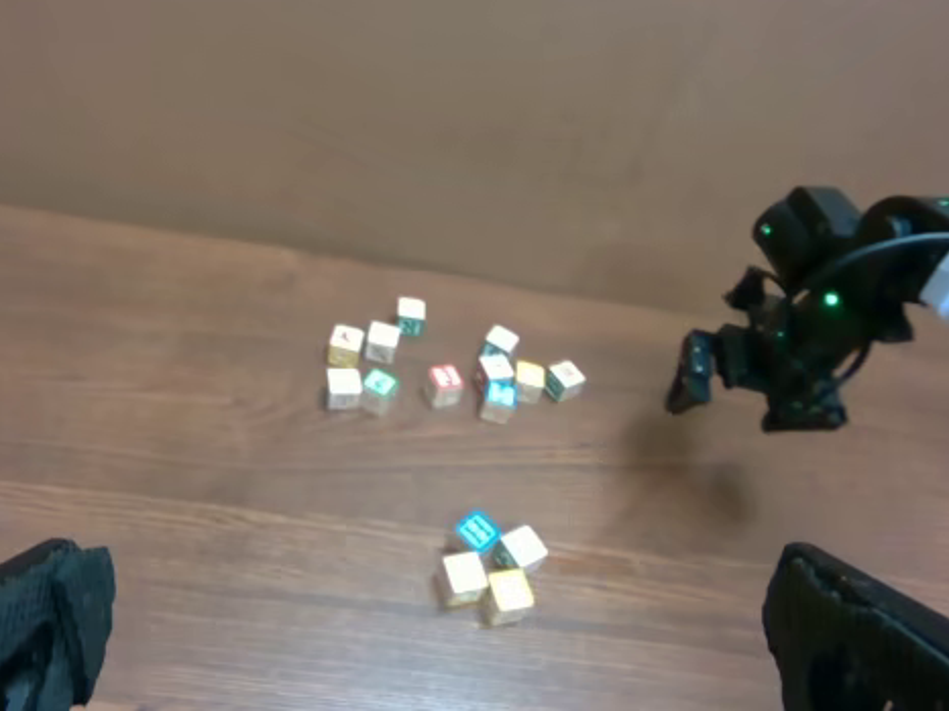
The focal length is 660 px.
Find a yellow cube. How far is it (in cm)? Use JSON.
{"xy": [508, 602], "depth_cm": 53.1}
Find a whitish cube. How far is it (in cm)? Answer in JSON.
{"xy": [563, 373], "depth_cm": 73.1}
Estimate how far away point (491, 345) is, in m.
0.745
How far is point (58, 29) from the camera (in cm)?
69.0
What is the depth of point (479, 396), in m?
0.723
